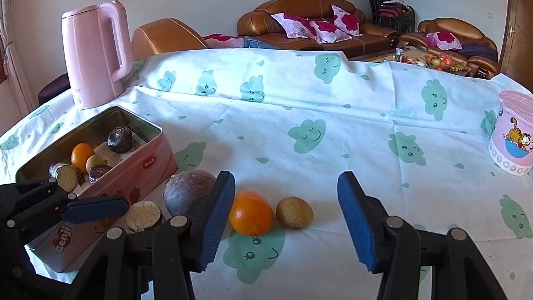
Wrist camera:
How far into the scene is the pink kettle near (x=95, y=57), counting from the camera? 0.340 metres
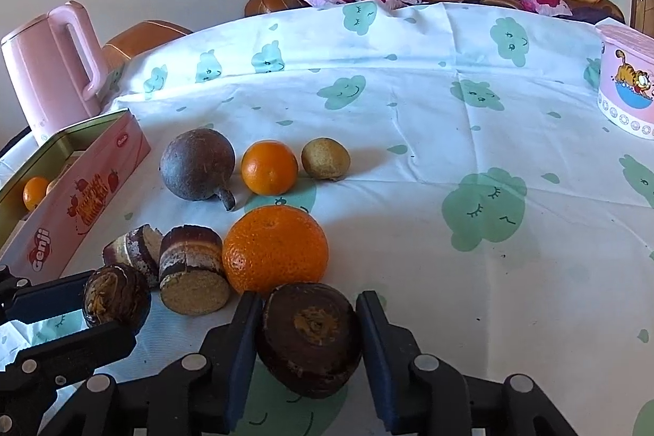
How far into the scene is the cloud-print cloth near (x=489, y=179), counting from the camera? 0.172 metres
